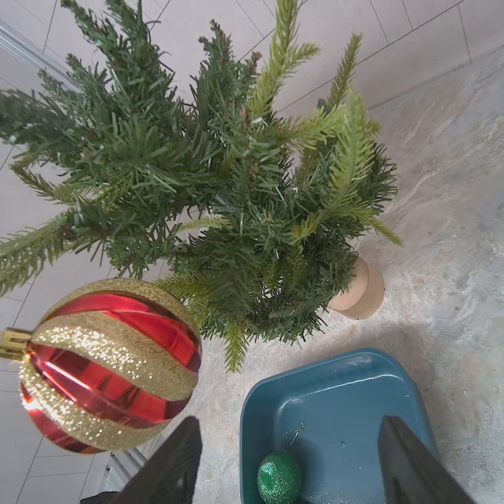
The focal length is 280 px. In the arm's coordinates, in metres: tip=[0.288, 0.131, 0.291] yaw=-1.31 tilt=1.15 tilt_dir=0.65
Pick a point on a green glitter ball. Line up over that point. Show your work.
Green glitter ball: at (280, 471)
Going straight down, the gripper lands at: (473, 445)
Offset right in the picture ≈ -0.217 m
Offset up in the picture ≈ -0.027 m
Picture right, in the arm's axes = (cos(yaw), sin(yaw)) = (cos(-1.31), sin(-1.31)) = (0.258, -0.966)
Picture up, in the arm's axes = (-sin(yaw), cos(yaw)) = (0.966, 0.258)
Move = offset right * picture right + offset up * picture up = -0.217 * (0.258, -0.966) + (-0.027) * (0.966, 0.258) = (-0.082, 0.203) m
Goal = tip + move = (0.288, 0.131) + (-0.082, 0.203) = (0.206, 0.334) m
Distance to move = sqrt((-0.082)^2 + 0.203^2) = 0.219 m
Lined up to begin with (within 0.02 m)? 0.219 >= 0.02, so no
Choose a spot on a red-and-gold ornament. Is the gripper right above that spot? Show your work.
Red-and-gold ornament: at (109, 355)
Going straight down, the gripper lands at: (473, 445)
Offset right in the picture ≈ -0.080 m
Offset up in the picture ≈ 0.027 m
Picture right, in the arm's axes = (cos(yaw), sin(yaw)) = (cos(-1.31), sin(-1.31)) = (0.258, -0.966)
Picture up, in the arm's axes = (-sin(yaw), cos(yaw)) = (0.966, 0.258)
Move = offset right * picture right + offset up * picture up = -0.080 * (0.258, -0.966) + 0.027 * (0.966, 0.258) = (0.005, 0.084) m
Goal = tip + move = (0.288, 0.131) + (0.005, 0.084) = (0.293, 0.215) m
Distance to move = sqrt(0.005^2 + 0.084^2) = 0.084 m
Lined up (within 0.02 m)? 0.084 >= 0.02, so no
